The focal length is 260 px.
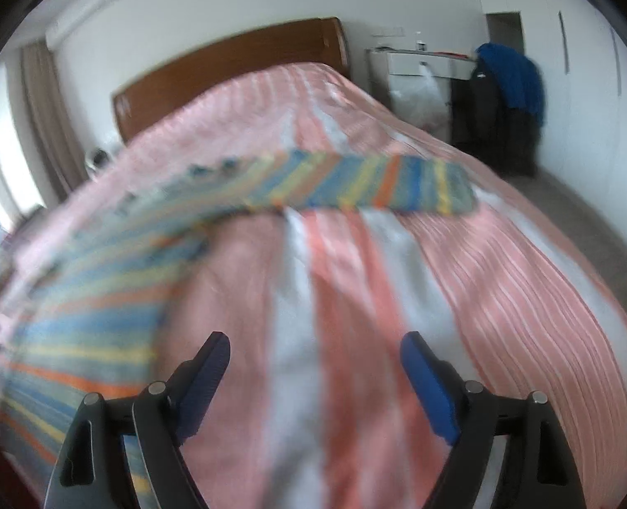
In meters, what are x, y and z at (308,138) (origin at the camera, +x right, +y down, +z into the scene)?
(-0.008, -0.190, 0.388)

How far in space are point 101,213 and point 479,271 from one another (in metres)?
0.667

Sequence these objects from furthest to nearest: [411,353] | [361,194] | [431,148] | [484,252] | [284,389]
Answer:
[431,148], [361,194], [484,252], [284,389], [411,353]

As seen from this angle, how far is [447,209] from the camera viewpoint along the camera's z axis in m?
0.192

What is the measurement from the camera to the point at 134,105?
134.9 centimetres

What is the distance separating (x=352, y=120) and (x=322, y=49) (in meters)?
1.398

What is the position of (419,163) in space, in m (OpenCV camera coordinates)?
(0.119, -0.103, 0.256)

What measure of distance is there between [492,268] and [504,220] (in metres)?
0.055

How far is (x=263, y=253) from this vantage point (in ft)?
0.651

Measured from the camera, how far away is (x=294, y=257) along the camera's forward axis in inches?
7.37

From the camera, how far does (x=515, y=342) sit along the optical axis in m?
0.097

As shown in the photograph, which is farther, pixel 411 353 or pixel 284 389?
pixel 284 389

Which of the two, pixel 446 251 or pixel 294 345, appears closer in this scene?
pixel 294 345

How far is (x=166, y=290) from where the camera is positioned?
17.2 cm

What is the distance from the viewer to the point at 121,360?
0.126 metres

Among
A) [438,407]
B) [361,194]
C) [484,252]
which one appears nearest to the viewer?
[438,407]

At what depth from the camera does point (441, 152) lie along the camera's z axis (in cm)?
33.8

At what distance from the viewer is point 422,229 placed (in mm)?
181

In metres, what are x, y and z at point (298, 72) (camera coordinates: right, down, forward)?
(-0.081, -1.042, 1.181)

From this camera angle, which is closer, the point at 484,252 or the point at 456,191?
the point at 484,252

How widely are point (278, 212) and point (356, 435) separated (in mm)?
204

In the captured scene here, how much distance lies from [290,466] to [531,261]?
0.605 ft

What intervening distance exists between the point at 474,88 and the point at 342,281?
5.417ft
